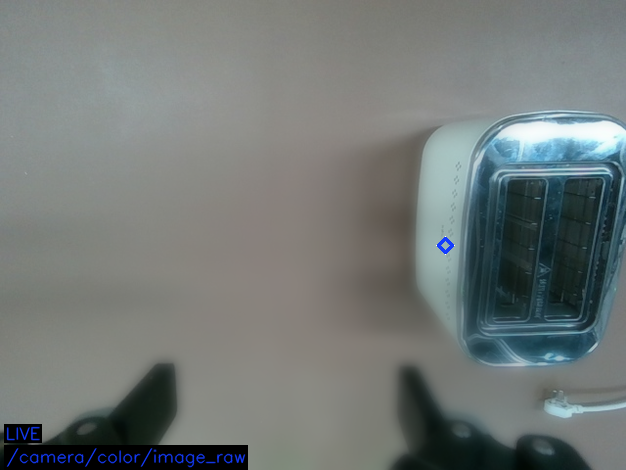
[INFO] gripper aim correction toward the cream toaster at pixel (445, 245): Right 15.1 centimeters; up 2.3 centimeters
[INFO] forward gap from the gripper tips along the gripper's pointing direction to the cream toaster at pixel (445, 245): 23.9 centimeters
